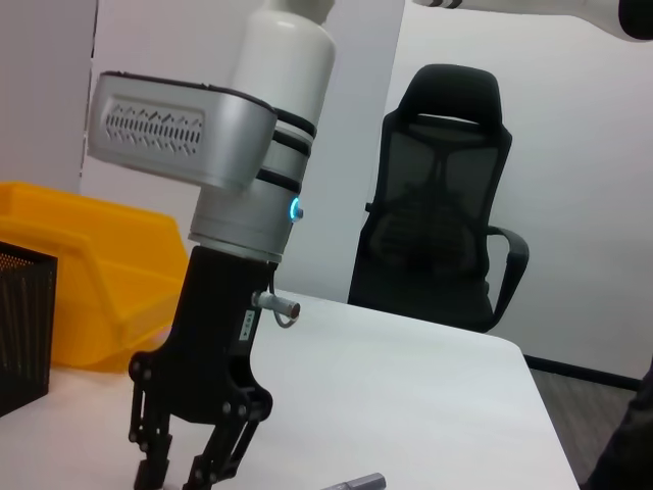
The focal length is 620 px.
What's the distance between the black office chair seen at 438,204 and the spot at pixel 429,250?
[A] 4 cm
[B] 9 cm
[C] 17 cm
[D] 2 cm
C
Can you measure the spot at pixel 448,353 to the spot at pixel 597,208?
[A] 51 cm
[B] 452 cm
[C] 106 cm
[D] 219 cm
D
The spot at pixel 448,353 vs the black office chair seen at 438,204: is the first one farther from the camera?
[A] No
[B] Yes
A
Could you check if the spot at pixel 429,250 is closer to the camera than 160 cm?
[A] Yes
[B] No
B
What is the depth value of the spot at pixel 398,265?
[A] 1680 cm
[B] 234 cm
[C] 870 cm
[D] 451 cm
B
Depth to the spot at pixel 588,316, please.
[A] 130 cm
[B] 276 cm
B
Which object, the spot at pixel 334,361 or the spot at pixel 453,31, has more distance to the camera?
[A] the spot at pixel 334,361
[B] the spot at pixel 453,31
B
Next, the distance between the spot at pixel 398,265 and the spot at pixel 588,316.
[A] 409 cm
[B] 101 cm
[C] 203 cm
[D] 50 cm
B
